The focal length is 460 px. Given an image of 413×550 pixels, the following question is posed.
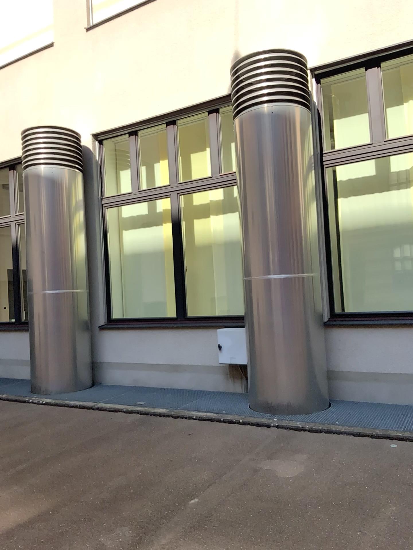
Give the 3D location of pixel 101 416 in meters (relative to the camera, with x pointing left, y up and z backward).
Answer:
(1.09, -1.47, -4.72)

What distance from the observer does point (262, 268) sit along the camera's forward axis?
173 inches

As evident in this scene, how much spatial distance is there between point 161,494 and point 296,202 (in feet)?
9.41

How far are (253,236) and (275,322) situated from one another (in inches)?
33.3

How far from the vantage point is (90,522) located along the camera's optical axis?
8.68 feet

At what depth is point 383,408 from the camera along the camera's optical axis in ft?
14.3

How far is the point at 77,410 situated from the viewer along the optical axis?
4.98 meters

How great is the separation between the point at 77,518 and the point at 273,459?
55.2 inches

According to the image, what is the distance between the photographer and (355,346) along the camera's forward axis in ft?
16.0

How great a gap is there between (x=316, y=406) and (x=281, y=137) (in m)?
2.66

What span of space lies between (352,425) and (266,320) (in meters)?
1.18

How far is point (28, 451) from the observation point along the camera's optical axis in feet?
12.7

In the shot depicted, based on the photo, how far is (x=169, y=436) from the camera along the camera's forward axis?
402cm

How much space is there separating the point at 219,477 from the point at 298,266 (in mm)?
2157

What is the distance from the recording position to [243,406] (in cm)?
464

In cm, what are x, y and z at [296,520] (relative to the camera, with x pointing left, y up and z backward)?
(-49, -135, -251)

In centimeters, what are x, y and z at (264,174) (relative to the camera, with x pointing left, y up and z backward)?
(-55, 96, -441)

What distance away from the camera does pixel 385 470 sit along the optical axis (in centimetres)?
306
